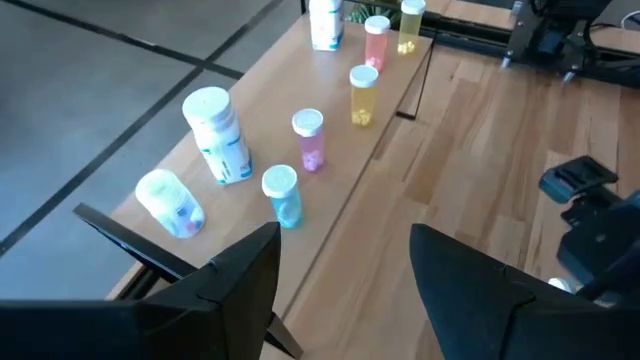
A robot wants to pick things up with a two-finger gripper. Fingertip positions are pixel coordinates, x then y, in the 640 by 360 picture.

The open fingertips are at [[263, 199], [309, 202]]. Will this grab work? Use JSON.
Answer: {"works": true}

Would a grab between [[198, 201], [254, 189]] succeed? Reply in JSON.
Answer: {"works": false, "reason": "misses"}

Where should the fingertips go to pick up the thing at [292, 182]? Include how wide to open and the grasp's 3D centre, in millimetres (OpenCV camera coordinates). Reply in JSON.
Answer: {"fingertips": [[257, 209], [313, 192]], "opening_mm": 48, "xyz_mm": [-30, 15, 267]}

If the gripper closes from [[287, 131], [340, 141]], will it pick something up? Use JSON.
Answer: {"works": true}

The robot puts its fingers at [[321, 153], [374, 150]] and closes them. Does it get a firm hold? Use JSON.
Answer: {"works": false, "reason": "finger_hits_object"}

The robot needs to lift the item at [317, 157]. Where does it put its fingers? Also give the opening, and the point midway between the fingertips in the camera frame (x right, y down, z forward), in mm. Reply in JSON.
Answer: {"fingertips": [[285, 146], [335, 139]], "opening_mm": 47, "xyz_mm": [-11, -36, 301]}

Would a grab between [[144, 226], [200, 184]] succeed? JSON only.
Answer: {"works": true}

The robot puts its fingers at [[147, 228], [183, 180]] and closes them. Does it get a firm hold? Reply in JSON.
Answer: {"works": true}

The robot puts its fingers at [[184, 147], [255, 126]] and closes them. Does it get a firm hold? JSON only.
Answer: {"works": true}

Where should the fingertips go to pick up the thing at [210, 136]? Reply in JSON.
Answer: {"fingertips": [[184, 144], [251, 117]]}

